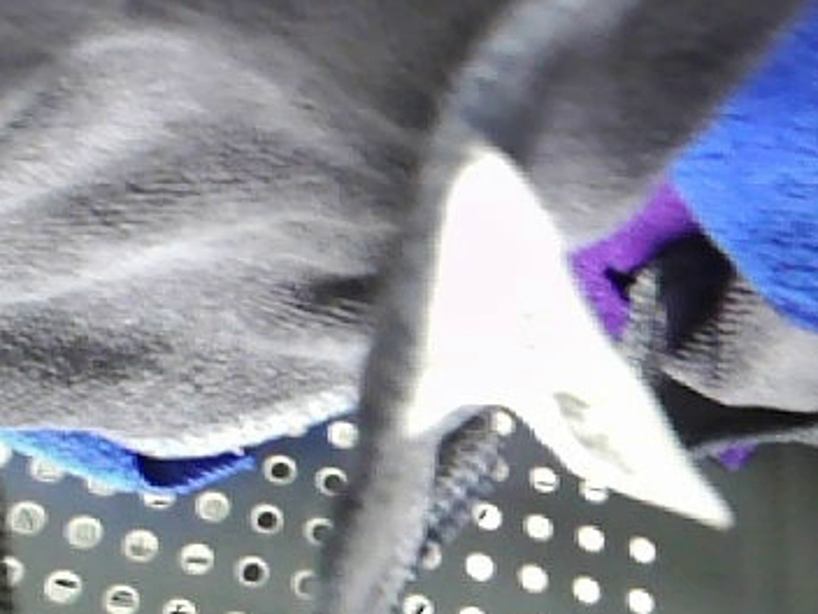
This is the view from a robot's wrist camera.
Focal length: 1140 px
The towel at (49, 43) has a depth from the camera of eleven centimetres.
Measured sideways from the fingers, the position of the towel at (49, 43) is four centimetres to the left.
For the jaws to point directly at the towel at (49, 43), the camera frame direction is up.
